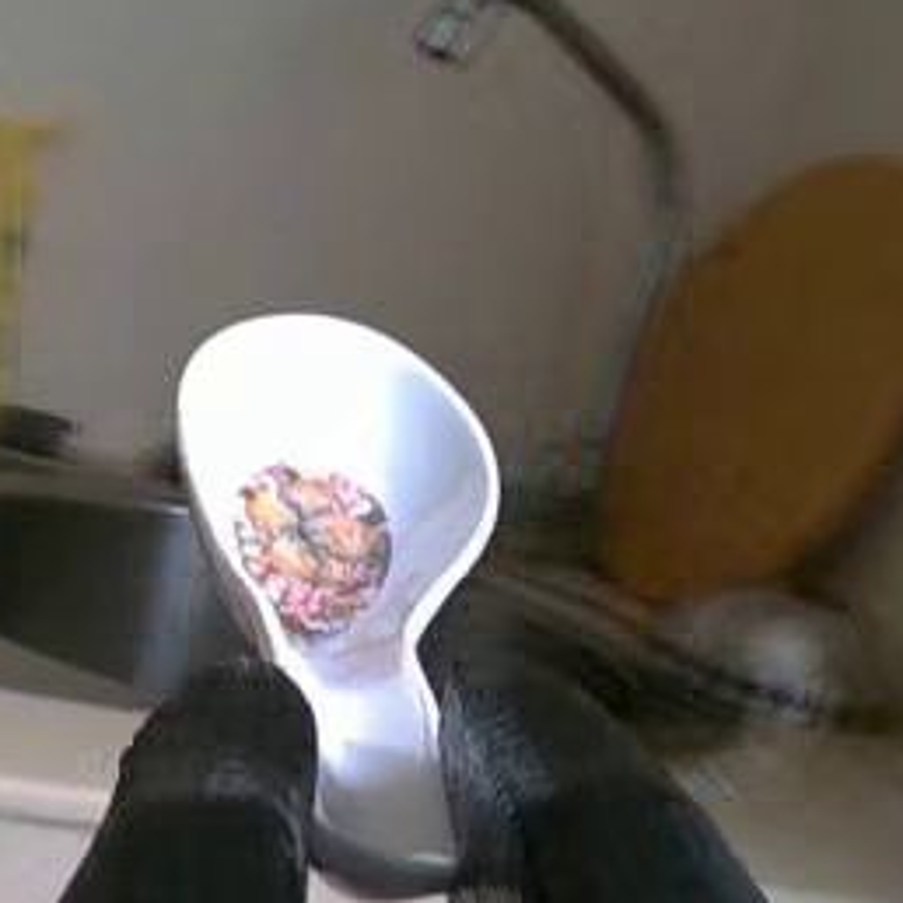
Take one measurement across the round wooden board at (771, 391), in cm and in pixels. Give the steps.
Physical span ~ 27.7 cm
Edges: (661, 599), (895, 161)
Apparent span = sqrt((895 - 661)**2 + (599 - 161)**2) = 497 px
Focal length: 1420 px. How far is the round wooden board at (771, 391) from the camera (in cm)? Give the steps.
Depth = focal length * physical span / apparent span = 1420 * 27.7 / 497 = 79.1 cm
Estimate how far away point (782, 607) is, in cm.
69.0
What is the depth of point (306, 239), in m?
0.906
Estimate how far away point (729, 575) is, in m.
0.787
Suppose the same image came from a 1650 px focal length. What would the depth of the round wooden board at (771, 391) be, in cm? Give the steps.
Depth = focal length * physical span / apparent span = 1650 * 27.7 / 497 = 92.0 cm
